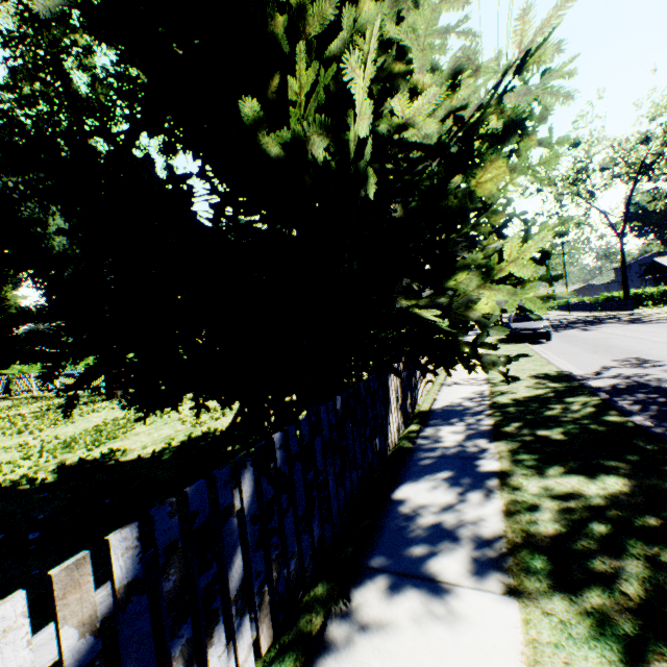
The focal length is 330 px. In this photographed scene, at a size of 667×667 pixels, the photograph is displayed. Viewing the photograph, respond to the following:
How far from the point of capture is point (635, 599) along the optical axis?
2104mm

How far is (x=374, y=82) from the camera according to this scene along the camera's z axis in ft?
12.0

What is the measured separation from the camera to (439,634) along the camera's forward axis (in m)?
2.04

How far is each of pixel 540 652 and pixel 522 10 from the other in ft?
15.0

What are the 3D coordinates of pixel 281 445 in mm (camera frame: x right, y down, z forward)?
(-382, 829, 2469)

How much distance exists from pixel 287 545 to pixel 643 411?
6.58 meters

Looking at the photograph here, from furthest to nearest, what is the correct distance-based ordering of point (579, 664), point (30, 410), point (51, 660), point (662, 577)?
point (30, 410)
point (662, 577)
point (579, 664)
point (51, 660)

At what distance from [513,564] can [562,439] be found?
286 centimetres

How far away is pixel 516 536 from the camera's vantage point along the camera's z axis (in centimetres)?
281

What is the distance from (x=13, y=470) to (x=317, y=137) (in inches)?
319

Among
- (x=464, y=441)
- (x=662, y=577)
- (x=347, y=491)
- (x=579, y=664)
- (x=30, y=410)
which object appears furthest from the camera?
(x=30, y=410)

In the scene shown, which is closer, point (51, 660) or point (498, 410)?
point (51, 660)

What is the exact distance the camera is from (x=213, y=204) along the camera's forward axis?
4172mm

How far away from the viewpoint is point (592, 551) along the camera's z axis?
2543 mm

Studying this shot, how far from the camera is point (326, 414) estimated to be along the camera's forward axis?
321 cm

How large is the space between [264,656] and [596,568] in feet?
7.75

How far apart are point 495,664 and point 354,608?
34.6 inches

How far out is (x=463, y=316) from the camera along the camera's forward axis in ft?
11.3

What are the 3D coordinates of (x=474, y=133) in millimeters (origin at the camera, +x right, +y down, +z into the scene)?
(1170, -1654, 2764)

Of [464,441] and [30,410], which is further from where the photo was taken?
[30,410]

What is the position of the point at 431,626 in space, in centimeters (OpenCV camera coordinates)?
(62, 184, 209)

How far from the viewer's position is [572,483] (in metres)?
3.53

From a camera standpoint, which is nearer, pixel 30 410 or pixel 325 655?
pixel 325 655
